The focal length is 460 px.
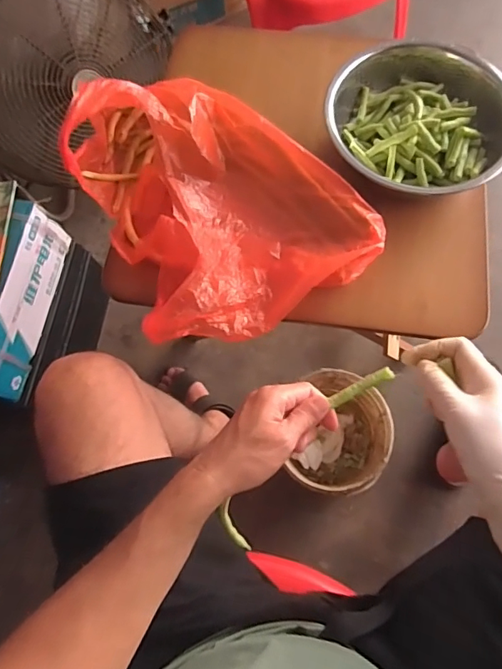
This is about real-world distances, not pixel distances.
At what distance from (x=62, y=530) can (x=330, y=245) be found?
0.418 meters

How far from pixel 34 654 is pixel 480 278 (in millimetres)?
543

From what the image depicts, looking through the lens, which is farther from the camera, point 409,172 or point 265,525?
point 265,525

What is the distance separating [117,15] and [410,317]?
88.4 centimetres

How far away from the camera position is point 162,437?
0.579m

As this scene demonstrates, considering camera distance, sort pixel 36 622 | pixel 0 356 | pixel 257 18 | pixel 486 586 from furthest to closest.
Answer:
1. pixel 257 18
2. pixel 0 356
3. pixel 486 586
4. pixel 36 622

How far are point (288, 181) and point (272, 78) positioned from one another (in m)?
0.236

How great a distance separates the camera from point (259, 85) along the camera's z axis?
2.157ft

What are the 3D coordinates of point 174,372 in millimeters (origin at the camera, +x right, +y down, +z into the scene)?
(-154, 69, 999)

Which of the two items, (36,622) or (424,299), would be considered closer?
(36,622)

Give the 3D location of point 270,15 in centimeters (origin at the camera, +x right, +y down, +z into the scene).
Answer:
(5.0, -77.2, 102.3)

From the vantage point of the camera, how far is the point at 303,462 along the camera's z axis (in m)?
0.922

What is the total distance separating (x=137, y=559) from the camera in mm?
379

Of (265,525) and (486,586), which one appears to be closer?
(486,586)

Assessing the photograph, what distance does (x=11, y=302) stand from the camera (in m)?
0.770

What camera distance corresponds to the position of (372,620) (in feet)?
1.571

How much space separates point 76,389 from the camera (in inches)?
20.15

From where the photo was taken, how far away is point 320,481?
93.0 centimetres

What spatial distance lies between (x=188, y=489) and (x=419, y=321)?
1.030 ft

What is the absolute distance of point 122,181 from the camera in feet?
1.922

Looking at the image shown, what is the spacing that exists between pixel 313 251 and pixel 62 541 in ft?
1.329

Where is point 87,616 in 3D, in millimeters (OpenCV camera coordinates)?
(-114, 198, 369)

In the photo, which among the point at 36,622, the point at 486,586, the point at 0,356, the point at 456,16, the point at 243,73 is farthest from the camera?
the point at 456,16
